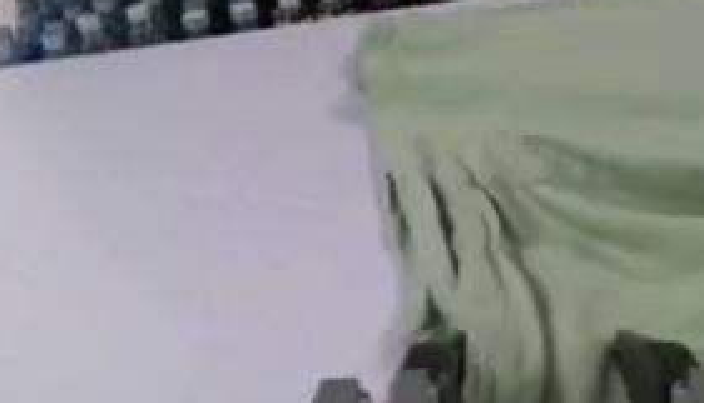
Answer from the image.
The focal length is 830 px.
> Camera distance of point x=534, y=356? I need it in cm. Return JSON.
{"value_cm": 24.6}
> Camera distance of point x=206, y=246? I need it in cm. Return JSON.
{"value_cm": 31.9}
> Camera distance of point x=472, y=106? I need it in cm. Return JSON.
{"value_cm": 37.3}
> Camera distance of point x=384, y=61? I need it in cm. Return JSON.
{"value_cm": 41.9}
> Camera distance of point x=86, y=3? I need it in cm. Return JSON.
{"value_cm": 145.8}
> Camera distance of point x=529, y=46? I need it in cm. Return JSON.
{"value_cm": 41.6}
